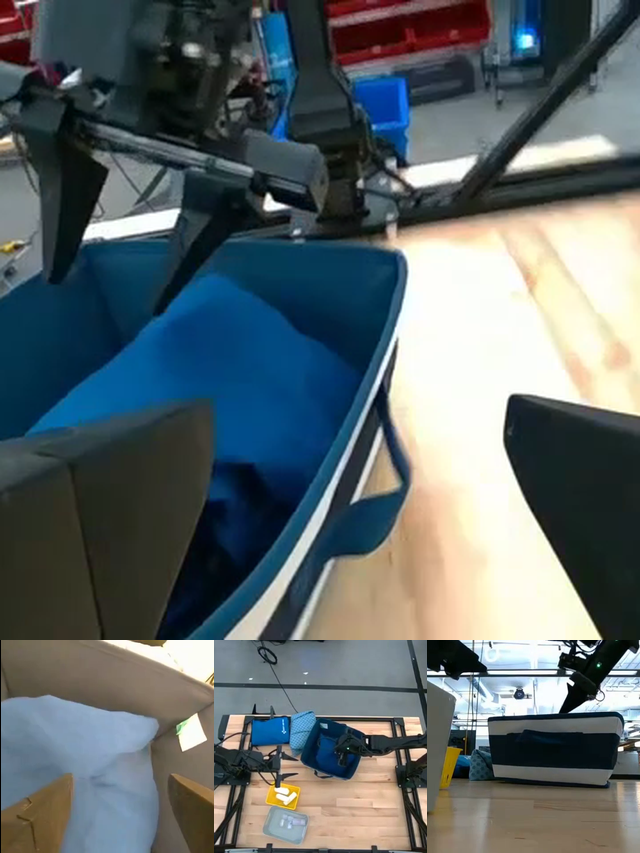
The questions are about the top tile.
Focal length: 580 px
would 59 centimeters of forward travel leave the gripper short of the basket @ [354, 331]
No
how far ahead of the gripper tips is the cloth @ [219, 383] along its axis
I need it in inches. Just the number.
6.9
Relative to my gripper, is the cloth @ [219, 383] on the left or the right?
left
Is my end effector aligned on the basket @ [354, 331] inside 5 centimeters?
No
